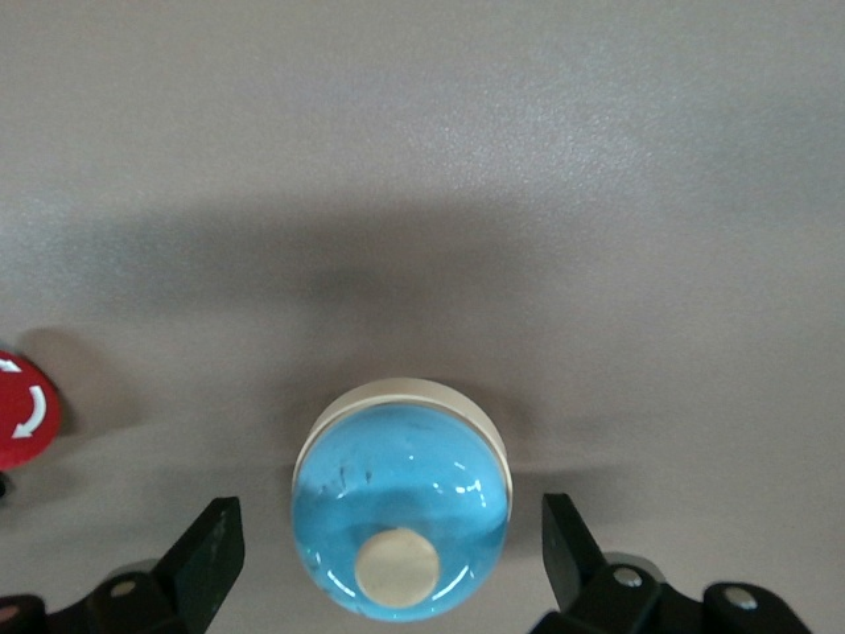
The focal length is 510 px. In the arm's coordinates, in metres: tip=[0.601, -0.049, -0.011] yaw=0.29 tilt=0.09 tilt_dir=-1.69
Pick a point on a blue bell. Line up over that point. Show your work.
Blue bell: pixel (400, 510)
Going straight down, the gripper lands at: (391, 505)
Error right in the picture ≈ 0.006 m
Error up in the picture ≈ 0.022 m
Picture right, in the arm's axes = (cos(yaw), sin(yaw)) = (cos(0.29), sin(0.29)) = (0.958, 0.286)
Picture up, in the arm's axes = (-sin(yaw), cos(yaw)) = (-0.286, 0.958)
Move = error right × picture right + error up × picture up = 0.006 × (0.958, 0.286) + 0.022 × (-0.286, 0.958) = (-0.001, 0.023) m
Goal = tip + move = (0.601, -0.049) + (-0.001, 0.023) = (0.600, -0.026) m
Length of the move = √((-0.001)² + 0.023²) = 0.023 m
Lined up to begin with (within 0.02 m)? 0.023 ≥ 0.02, so no
